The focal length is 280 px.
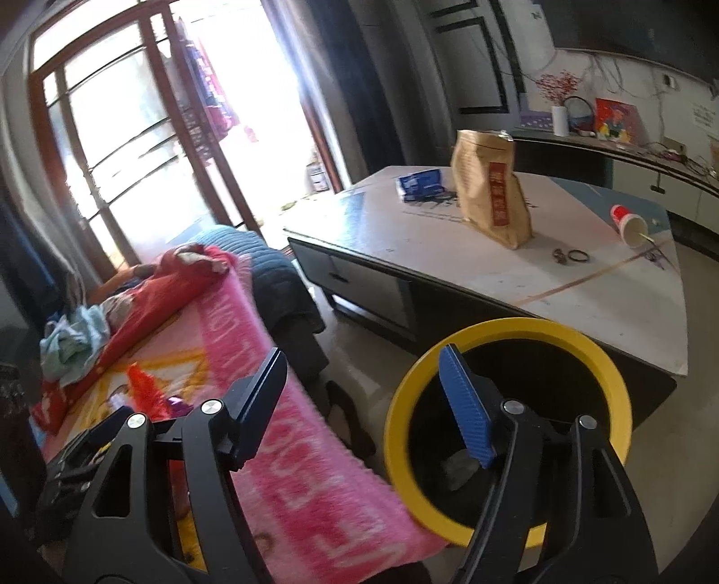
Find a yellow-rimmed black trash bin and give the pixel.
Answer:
[576,337]

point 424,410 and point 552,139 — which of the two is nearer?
point 424,410

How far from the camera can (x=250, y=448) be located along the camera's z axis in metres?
0.07

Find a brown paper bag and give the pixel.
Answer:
[490, 193]

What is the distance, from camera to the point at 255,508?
169 millimetres

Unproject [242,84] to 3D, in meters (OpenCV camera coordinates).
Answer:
(-0.989, -1.701, 1.717)

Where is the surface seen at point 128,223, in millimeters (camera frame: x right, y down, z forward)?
(-1372, -371, 1182)

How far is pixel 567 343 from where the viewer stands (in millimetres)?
258

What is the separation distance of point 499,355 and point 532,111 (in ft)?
6.38

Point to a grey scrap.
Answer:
(456, 470)

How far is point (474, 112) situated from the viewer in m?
1.74

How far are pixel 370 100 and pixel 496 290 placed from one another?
5.596 feet

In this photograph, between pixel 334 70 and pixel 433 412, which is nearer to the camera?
pixel 433 412

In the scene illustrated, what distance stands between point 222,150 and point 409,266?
148.0cm

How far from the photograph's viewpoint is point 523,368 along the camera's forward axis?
1.036ft

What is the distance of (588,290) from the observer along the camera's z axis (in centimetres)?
38.6

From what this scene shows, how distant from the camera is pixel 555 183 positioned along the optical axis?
2.396ft

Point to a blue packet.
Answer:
(420,182)

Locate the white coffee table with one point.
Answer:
(607, 297)

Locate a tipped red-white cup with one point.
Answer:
(629, 223)

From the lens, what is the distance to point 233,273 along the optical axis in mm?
588

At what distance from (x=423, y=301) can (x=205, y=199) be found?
1.46 m

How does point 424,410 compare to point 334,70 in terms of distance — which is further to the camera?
point 334,70
